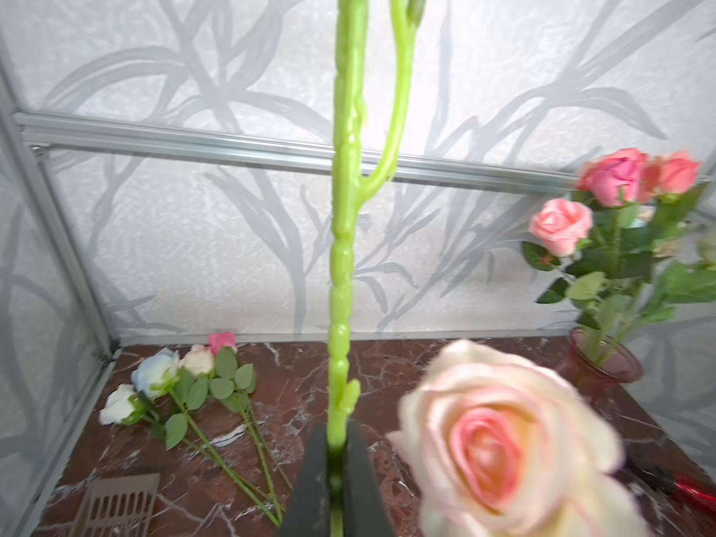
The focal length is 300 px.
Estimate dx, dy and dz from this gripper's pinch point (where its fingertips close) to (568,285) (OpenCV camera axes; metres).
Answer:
(0.286, -0.029, 0.328)

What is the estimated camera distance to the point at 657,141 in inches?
24.44

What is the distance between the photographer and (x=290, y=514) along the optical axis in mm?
61

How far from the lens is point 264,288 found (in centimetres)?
62.1

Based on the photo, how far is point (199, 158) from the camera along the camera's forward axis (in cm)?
45.6

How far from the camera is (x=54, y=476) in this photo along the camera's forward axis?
40.4cm

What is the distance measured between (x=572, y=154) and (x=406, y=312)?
17.52 inches

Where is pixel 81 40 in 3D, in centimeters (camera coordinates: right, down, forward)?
(-34.2, -26.4, 34.8)

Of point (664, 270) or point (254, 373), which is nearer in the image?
point (664, 270)

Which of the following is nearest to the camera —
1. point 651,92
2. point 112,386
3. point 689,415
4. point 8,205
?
point 8,205

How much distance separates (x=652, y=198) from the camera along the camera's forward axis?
0.479m

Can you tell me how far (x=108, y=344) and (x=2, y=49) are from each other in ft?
1.528

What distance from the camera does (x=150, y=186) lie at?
460 millimetres

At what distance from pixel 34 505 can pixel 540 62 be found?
3.235 feet

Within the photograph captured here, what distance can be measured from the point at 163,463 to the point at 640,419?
0.942 m

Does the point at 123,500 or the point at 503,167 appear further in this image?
the point at 503,167

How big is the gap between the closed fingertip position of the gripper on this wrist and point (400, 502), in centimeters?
47.9

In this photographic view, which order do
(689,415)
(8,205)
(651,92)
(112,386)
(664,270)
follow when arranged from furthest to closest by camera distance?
(689,415), (651,92), (112,386), (664,270), (8,205)

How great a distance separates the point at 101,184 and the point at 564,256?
2.156ft

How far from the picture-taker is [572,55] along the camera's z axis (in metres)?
0.495

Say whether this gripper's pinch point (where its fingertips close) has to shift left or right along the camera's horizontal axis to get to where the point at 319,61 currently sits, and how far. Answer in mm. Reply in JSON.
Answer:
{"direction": "left", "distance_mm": 49}

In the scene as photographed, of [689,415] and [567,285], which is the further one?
[689,415]

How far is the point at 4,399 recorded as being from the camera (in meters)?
0.383

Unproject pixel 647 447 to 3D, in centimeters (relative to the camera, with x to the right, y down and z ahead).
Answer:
(57.4, 33.3, 64.0)

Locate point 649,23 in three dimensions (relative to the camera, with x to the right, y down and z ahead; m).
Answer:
(0.446, -0.354, 0.493)

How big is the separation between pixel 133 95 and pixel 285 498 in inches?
22.84

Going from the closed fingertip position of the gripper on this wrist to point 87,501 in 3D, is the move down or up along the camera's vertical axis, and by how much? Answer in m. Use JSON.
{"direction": "down", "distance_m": 0.240}
